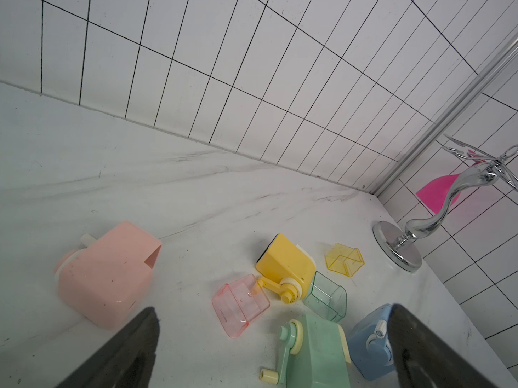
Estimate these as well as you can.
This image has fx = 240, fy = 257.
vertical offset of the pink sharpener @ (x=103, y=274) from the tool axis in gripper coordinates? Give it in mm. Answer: In gripper coordinates, the vertical correction needed to align with the pink sharpener @ (x=103, y=274) is 80 mm down.
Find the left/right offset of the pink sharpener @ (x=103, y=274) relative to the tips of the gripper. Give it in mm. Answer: 144 mm left to line up with the pink sharpener @ (x=103, y=274).
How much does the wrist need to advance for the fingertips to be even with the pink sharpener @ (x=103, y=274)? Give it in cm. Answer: It's 9.4 cm.
